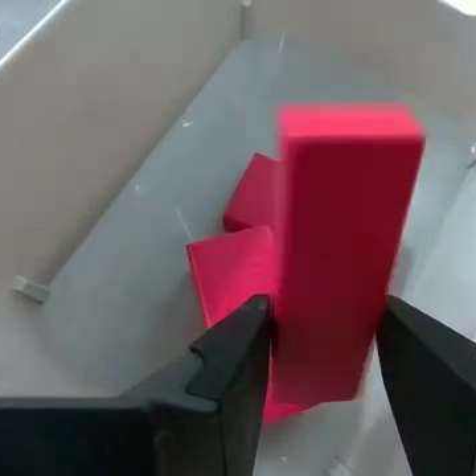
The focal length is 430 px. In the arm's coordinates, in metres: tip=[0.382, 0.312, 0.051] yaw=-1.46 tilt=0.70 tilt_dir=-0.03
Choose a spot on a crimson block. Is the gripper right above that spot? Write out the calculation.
Crimson block: at (343, 251)
Where the gripper would land: (331, 316)
Offset right in the image ≈ -0.004 m
Offset up in the image ≈ 0.007 m
Image right, in the arm's axes = (cos(yaw), sin(yaw)) = (cos(-1.46), sin(-1.46)) = (0.111, -0.994)
Image up, in the arm's axes = (-sin(yaw), cos(yaw)) = (0.994, 0.111)
Move = offset right * image right + offset up * image up = -0.004 * (0.111, -0.994) + 0.007 * (0.994, 0.111) = (0.007, 0.005) m
Target = tip + move = (0.382, 0.312) + (0.007, 0.005) = (0.389, 0.317) m
Distance to move = sqrt(0.007^2 + 0.005^2) = 0.009 m
Lined up (within 0.02 m)? 0.009 < 0.02, so yes
